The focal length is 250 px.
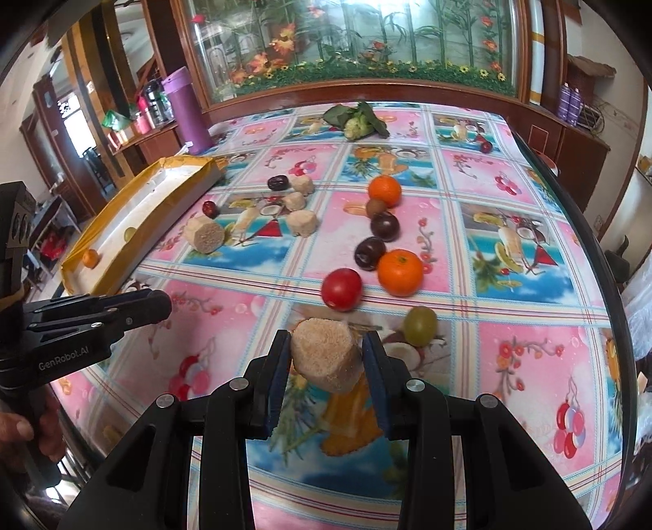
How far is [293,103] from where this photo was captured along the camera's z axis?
43.53 inches

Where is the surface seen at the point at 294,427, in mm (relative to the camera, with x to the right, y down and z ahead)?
(-18, 95, 133)

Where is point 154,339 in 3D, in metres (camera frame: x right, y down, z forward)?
(-0.156, 0.062, 0.187)

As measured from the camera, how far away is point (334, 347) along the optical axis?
10.8 cm

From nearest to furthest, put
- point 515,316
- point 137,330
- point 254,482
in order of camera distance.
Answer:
point 254,482
point 515,316
point 137,330

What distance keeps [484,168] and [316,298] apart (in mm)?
310

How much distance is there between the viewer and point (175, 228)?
295 mm

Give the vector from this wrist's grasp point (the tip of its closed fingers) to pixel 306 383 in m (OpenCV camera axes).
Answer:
(-0.013, 0.036, 0.023)

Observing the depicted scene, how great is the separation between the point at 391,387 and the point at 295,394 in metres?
0.090

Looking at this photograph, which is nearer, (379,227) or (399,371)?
(399,371)

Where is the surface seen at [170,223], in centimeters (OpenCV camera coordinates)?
(-20.8, -6.7, 29.1)

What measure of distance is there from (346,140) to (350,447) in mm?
422

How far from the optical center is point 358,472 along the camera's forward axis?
109mm

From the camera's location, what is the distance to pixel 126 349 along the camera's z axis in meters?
0.181

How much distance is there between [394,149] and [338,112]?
0.149 m

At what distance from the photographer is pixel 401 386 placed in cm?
7.9

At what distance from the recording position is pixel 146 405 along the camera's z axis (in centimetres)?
14.4

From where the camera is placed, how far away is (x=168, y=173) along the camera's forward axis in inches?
15.84

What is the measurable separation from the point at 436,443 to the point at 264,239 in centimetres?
23.1

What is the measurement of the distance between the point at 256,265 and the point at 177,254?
0.378 feet

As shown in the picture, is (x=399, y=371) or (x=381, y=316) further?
(x=381, y=316)

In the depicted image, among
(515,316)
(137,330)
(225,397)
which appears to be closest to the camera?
(225,397)

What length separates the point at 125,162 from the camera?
148.6 cm

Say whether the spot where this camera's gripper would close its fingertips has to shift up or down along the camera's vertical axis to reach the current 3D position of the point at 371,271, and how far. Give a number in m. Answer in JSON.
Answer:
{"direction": "up", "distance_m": 0.037}

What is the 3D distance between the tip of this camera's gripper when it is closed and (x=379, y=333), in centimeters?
5.4

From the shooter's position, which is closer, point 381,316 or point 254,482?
point 254,482

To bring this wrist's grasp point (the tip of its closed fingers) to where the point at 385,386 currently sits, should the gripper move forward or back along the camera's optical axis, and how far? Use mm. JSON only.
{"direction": "back", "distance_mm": 51}
